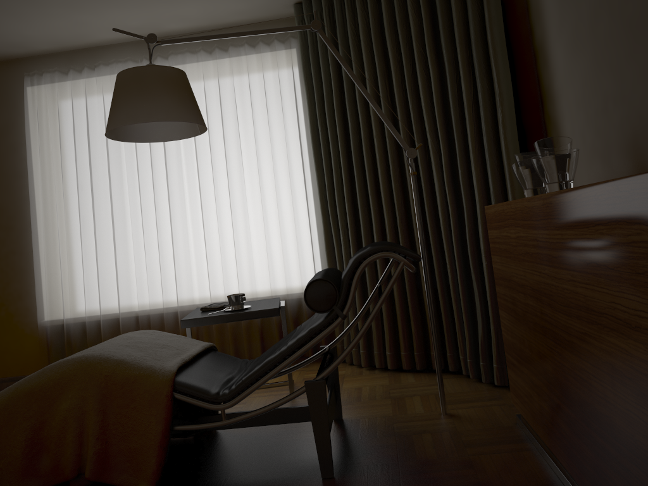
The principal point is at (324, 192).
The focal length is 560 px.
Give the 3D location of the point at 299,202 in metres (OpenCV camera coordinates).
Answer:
(-0.18, 0.07, 3.93)

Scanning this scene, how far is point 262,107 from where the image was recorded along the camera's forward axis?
401 cm

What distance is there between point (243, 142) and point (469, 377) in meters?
2.16

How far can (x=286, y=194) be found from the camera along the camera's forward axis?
3956mm

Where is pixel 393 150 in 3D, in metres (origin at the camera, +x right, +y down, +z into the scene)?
(0.41, -0.25, 3.32)

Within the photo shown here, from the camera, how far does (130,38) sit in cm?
415

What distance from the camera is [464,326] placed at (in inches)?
120

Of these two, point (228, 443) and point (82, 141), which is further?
point (82, 141)

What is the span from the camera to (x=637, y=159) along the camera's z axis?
190cm

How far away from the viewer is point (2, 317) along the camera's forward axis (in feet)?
13.6

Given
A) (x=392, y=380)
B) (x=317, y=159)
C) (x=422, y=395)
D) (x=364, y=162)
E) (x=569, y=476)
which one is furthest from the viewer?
(x=317, y=159)

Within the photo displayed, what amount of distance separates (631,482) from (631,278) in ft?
1.56

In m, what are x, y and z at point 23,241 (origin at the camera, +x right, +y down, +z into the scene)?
(-2.24, 0.36, 4.17)

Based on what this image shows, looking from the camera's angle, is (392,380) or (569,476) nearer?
(569,476)

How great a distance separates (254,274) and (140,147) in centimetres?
124

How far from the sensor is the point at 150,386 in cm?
206

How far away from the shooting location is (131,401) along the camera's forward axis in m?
2.06

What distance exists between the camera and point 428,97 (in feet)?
10.3

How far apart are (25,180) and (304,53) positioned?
231 centimetres

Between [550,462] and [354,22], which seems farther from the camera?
[354,22]

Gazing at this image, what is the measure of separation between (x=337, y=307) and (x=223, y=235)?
80.6 inches

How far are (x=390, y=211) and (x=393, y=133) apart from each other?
85 cm

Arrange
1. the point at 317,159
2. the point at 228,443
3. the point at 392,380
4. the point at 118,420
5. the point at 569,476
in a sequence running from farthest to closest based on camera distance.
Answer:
the point at 317,159
the point at 392,380
the point at 228,443
the point at 118,420
the point at 569,476
